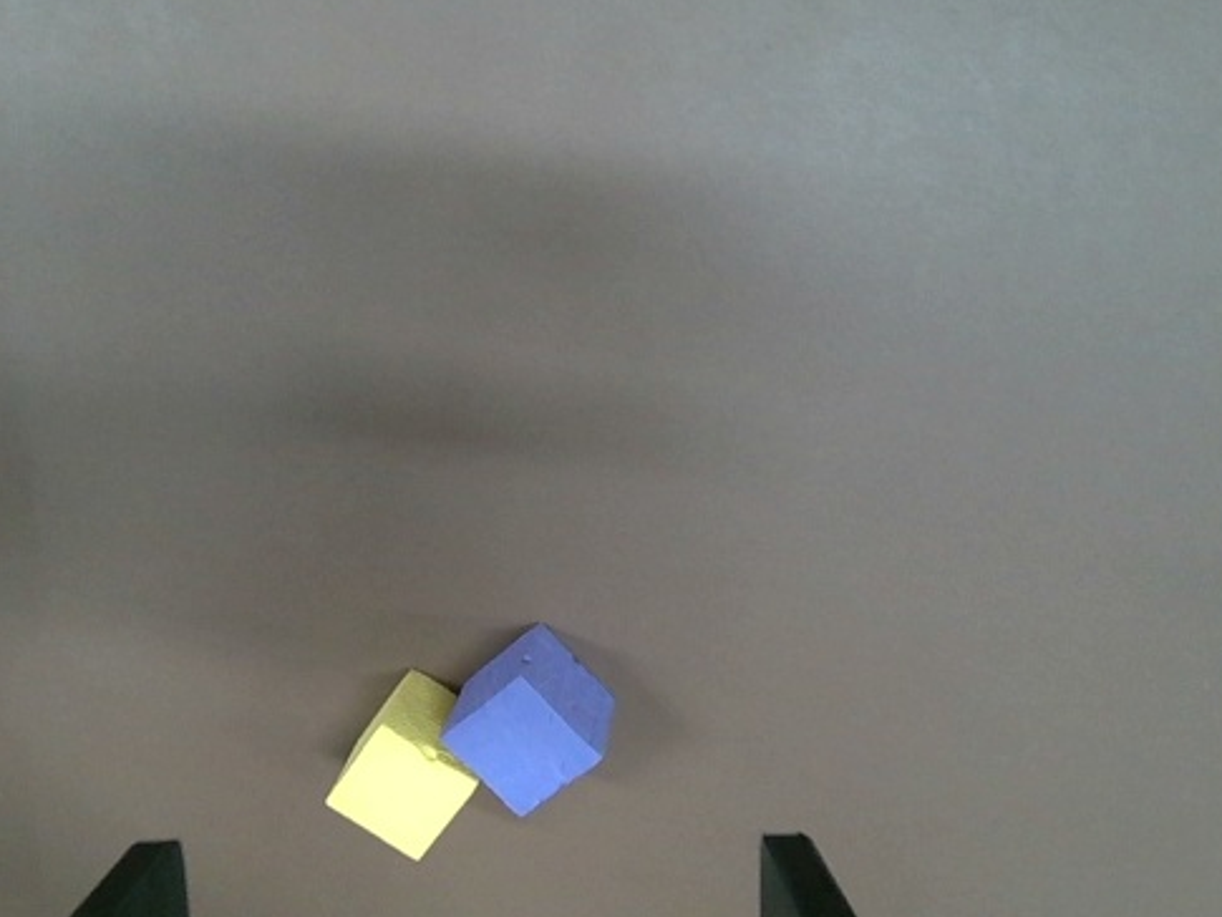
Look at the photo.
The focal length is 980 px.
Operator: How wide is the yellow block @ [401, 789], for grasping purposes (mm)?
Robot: The yellow block @ [401, 789]: about 62 millimetres.
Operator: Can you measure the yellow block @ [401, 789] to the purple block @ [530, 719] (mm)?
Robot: Best guess: 83 millimetres.
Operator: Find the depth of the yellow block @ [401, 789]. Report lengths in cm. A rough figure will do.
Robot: It's about 50 centimetres away.
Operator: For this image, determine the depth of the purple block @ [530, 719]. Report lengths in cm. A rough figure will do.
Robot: The camera is 47 centimetres from the purple block @ [530, 719].
